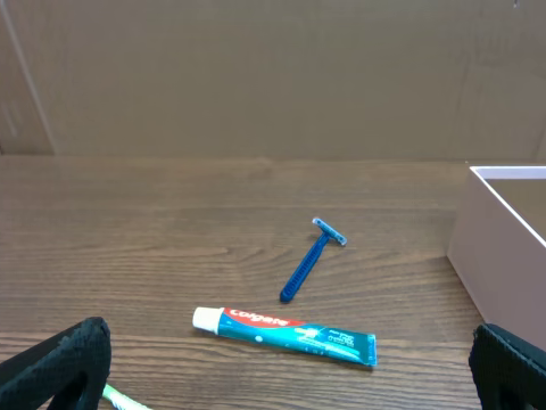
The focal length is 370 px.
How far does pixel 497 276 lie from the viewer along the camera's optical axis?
280mm

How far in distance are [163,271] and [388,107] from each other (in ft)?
1.326

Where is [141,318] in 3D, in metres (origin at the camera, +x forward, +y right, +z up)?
(0.323, -0.112, -0.097)

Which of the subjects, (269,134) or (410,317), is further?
(269,134)

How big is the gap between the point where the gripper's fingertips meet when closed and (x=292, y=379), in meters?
0.193

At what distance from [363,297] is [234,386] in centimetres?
13.7

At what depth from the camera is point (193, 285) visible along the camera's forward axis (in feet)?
1.167

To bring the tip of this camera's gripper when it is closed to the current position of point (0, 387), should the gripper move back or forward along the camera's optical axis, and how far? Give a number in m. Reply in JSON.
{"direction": "back", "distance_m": 0.032}

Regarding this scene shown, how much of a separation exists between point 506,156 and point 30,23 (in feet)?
2.471

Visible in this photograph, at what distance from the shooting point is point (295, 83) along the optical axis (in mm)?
554

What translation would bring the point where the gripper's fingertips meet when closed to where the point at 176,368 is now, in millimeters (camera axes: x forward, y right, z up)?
(183, -76, -88)

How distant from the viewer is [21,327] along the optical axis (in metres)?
0.320

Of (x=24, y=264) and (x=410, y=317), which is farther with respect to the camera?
(x=24, y=264)

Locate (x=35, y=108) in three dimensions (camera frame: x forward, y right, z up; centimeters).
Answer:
(61.1, -38.0, 15.4)

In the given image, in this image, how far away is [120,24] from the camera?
20.98 inches

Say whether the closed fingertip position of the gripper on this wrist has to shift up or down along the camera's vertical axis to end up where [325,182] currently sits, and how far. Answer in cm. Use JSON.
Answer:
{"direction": "up", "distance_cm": 6.6}

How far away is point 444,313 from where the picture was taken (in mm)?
312

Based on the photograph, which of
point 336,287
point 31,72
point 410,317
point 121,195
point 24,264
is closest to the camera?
point 410,317

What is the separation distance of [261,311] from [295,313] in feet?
0.098

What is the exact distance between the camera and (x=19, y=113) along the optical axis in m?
0.617

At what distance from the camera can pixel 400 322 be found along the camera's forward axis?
1.002 feet

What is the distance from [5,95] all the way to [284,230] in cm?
51.1

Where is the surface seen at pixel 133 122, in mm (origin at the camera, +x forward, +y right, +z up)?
(608, -224, 133)

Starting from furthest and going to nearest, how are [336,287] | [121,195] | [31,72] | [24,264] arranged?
[31,72] → [121,195] → [24,264] → [336,287]

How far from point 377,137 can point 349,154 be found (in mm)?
51

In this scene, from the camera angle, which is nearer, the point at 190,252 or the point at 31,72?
the point at 190,252

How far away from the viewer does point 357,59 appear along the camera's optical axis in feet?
1.731
